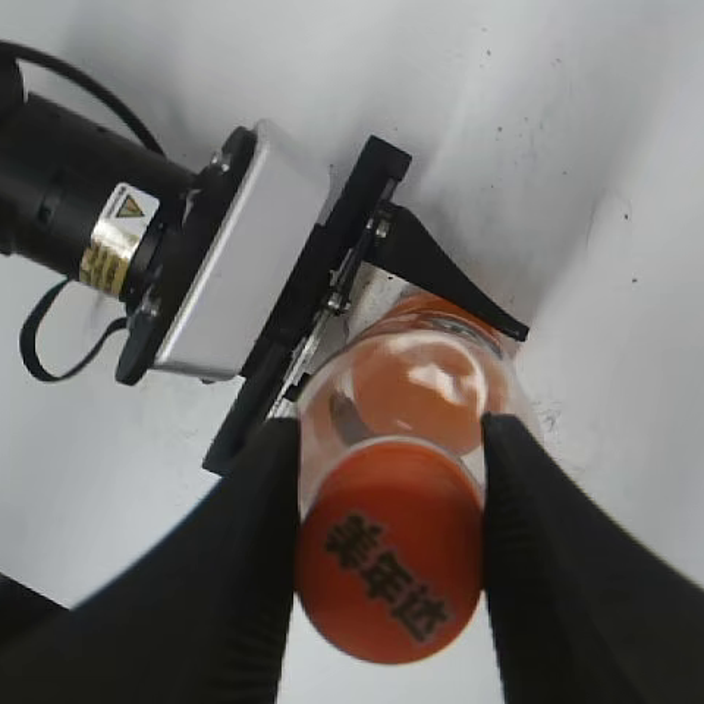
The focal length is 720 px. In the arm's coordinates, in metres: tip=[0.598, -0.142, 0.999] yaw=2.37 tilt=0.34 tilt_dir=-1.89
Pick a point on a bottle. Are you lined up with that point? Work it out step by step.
Bottle: pixel (392, 465)
Where the gripper would land: (394, 475)
Offset right in the image ~ 0.001 m
Offset up in the image ~ 0.005 m
Image right, in the arm's axes = (cos(yaw), sin(yaw)) = (cos(2.37), sin(2.37)) = (-0.717, 0.697)
Image up, in the arm's axes = (-sin(yaw), cos(yaw)) = (-0.697, -0.717)
Move = offset right * image right + offset up * image up = 0.001 * (-0.717, 0.697) + 0.005 * (-0.697, -0.717) = (-0.004, -0.003) m
Goal = tip + move = (0.598, -0.142) + (-0.004, -0.003) = (0.594, -0.145) m
Distance to move = sqrt((-0.004)**2 + (-0.003)**2) = 0.005 m
Lined up (within 0.02 m)? 0.005 < 0.02, so yes
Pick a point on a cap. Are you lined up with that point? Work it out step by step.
Cap: pixel (389, 550)
Where the gripper would land: (394, 475)
Offset right in the image ~ 0.001 m
Offset up in the image ~ -0.007 m
Image right, in the arm's axes = (cos(yaw), sin(yaw)) = (cos(2.37), sin(2.37)) = (-0.717, 0.697)
Image up, in the arm's axes = (-sin(yaw), cos(yaw)) = (-0.697, -0.717)
Move = offset right * image right + offset up * image up = 0.001 * (-0.717, 0.697) + (-0.007) * (-0.697, -0.717) = (0.004, 0.006) m
Goal = tip + move = (0.598, -0.142) + (0.004, 0.006) = (0.602, -0.136) m
Distance to move = sqrt(0.004**2 + 0.006**2) = 0.007 m
Lined up (within 0.02 m)? 0.007 < 0.02, so yes
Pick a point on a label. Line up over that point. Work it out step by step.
Label: pixel (128, 211)
Where the gripper would land: (394, 475)
Offset right in the image ~ -0.108 m
Offset up in the image ~ 0.048 m
Image right, in the arm's axes = (cos(yaw), sin(yaw)) = (cos(2.37), sin(2.37)) = (-0.717, 0.697)
Image up, in the arm's axes = (-sin(yaw), cos(yaw)) = (-0.697, -0.717)
Move = offset right * image right + offset up * image up = -0.108 * (-0.717, 0.697) + 0.048 * (-0.697, -0.717) = (0.044, -0.110) m
Goal = tip + move = (0.598, -0.142) + (0.044, -0.110) = (0.642, -0.252) m
Distance to move = sqrt(0.044**2 + (-0.110)**2) = 0.118 m
Lined up before the move (within 0.02 m)? 0.118 >= 0.02, so no
